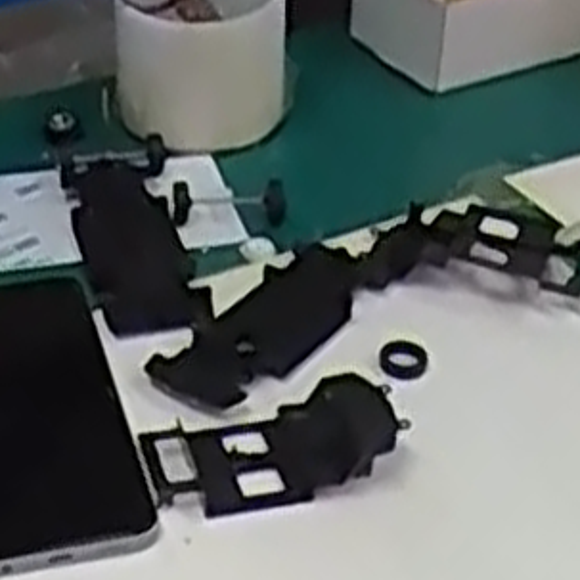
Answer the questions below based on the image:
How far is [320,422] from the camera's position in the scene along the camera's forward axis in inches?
21.74

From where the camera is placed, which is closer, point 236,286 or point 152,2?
point 236,286

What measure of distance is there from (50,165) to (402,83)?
0.22 meters

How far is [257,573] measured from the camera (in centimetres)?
50.0

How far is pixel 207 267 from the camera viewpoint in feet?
2.11

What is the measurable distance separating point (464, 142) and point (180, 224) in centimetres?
18.5

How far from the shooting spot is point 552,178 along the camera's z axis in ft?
2.37

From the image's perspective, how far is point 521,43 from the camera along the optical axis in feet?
2.62

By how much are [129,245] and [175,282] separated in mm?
37

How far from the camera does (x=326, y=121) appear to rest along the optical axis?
76.4 centimetres

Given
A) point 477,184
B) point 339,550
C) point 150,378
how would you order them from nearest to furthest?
point 339,550
point 150,378
point 477,184

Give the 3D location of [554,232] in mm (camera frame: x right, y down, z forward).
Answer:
(119, -26, 659)

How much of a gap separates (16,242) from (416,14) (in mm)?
266

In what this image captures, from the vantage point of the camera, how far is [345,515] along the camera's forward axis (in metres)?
0.52

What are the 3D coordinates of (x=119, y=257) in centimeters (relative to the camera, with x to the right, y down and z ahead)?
(-7.8, -1.5, 64.4)

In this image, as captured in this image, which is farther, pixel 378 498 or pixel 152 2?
pixel 152 2

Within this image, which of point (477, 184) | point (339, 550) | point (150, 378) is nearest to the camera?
point (339, 550)

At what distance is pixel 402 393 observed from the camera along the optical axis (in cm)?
57.1

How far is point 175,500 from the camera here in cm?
51.8

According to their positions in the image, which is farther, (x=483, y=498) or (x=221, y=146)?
(x=221, y=146)

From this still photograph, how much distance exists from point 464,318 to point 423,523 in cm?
12.4

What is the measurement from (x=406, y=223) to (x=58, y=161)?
17.5cm

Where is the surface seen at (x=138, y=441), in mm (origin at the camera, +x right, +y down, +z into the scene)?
(-57, 57, 537)
